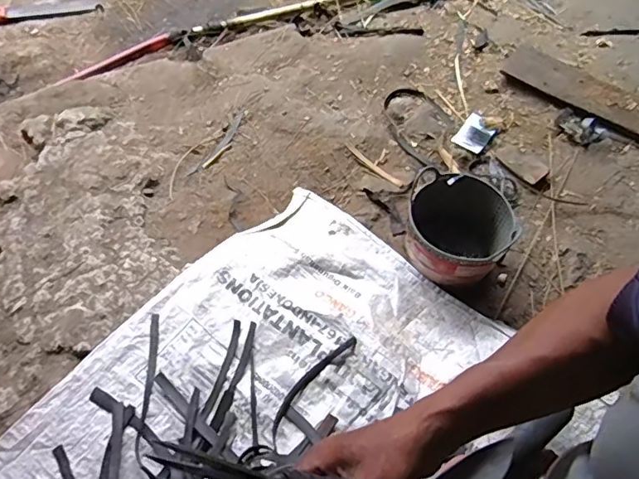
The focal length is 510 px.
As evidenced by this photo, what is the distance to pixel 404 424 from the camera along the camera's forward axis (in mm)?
401

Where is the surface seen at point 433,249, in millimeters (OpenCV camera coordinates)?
(156, 14, 690)

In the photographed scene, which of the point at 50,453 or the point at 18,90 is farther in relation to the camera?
the point at 18,90

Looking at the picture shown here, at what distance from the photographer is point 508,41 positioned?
1.025m

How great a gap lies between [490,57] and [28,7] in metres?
1.048

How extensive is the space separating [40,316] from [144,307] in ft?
0.456

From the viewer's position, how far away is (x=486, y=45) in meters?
1.017

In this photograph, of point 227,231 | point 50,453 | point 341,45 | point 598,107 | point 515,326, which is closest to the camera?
point 50,453

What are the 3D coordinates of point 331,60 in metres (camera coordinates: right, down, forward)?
(0.023, -0.351, 1.000)

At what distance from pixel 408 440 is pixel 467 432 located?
0.053 meters

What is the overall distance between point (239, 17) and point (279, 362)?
0.795m

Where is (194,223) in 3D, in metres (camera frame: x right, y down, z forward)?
(-0.196, -0.025, 0.816)

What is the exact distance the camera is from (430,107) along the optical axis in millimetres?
942

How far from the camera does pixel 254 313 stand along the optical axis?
0.721 metres

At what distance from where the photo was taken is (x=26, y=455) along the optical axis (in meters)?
0.640

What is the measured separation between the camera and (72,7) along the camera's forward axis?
1.221m

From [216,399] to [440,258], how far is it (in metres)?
0.350

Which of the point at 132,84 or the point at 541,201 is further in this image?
the point at 132,84

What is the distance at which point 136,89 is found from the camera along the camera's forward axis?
3.214 feet

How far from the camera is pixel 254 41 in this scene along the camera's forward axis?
1039mm

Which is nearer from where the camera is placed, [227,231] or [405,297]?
[405,297]

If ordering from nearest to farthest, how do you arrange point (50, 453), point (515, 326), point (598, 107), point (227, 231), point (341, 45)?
point (50, 453), point (515, 326), point (227, 231), point (598, 107), point (341, 45)

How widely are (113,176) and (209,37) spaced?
43.9 centimetres
